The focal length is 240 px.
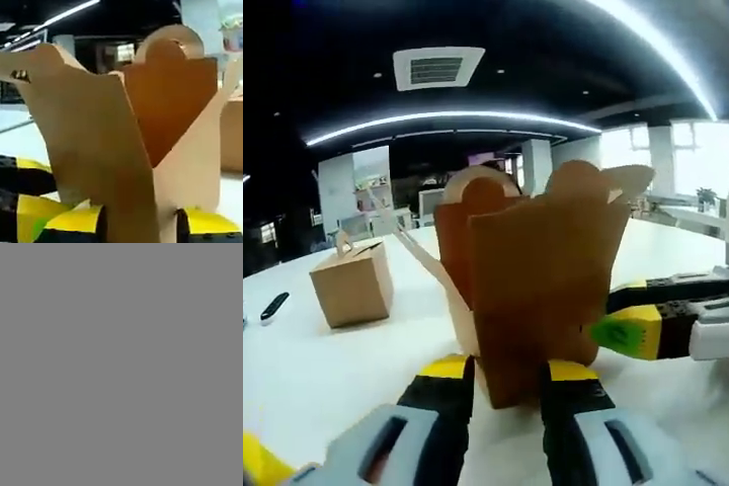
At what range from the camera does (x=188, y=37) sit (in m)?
0.183

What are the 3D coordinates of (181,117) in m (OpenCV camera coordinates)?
(0.049, -0.003, 0.190)

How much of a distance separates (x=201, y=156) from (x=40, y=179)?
0.411ft

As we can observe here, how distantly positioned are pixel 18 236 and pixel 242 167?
220 mm

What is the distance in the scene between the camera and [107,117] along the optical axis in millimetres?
99

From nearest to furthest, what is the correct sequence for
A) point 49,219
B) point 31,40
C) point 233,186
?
1. point 49,219
2. point 233,186
3. point 31,40

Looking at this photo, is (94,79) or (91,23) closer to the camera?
(94,79)

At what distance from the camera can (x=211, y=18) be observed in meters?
4.565

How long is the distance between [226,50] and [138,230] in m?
3.972

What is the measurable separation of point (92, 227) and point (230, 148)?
0.630 ft

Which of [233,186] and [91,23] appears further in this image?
[91,23]

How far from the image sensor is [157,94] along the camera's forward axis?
0.201 m

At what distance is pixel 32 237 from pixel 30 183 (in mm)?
68

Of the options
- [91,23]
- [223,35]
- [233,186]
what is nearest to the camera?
[233,186]

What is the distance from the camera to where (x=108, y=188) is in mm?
119

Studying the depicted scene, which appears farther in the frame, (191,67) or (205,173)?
(191,67)

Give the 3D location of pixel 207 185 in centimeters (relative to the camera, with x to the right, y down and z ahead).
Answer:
(5.7, 4.5, 14.8)

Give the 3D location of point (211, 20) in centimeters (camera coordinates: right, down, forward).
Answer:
(196.6, -221.1, 457.7)

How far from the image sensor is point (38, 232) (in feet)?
0.383

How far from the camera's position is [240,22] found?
3.254 m

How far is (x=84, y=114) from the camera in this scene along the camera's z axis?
0.107 metres

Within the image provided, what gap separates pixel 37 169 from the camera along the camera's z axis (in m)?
0.179

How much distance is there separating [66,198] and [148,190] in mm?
81
